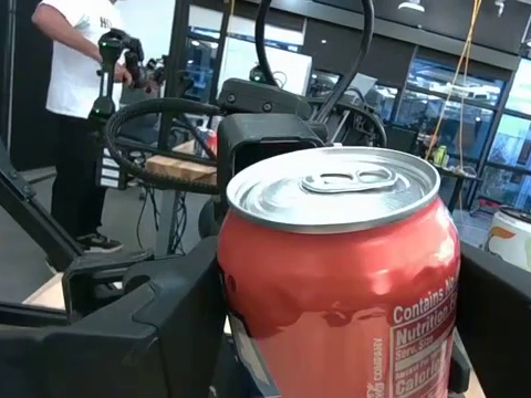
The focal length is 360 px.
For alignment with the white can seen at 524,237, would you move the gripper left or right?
right
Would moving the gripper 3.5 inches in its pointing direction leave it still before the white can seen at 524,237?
yes
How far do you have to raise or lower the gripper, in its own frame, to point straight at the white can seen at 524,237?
3.4 inches down
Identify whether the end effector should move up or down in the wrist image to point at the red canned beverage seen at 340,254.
up
